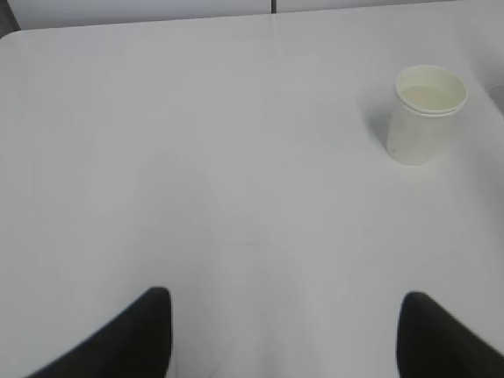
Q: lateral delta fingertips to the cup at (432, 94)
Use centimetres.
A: 13.5 centimetres to the right
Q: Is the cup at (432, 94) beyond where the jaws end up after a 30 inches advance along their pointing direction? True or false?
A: False
